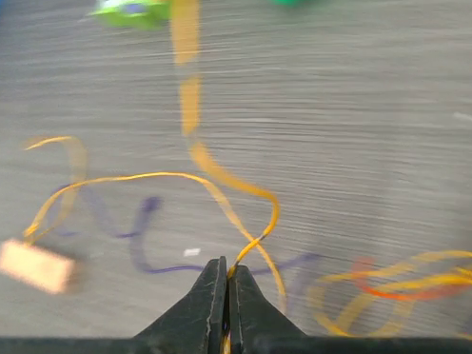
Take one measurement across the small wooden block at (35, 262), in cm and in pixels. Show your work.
Physical size: about 2.8 cm
Edge pixels: (29, 283), (41, 248)
Apparent size = sqrt((41 - 29)^2 + (283 - 248)^2) = 37 px
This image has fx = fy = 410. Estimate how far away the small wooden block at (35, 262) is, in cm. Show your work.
Depth = focal length * physical size / apparent size = 410 * 2.8 / 37 = 31.0 cm
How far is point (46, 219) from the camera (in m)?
0.333
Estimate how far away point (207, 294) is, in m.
0.110
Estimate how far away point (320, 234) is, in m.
0.234
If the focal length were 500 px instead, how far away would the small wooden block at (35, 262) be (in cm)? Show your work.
Depth = focal length * physical size / apparent size = 500 * 2.8 / 37 = 37.8 cm
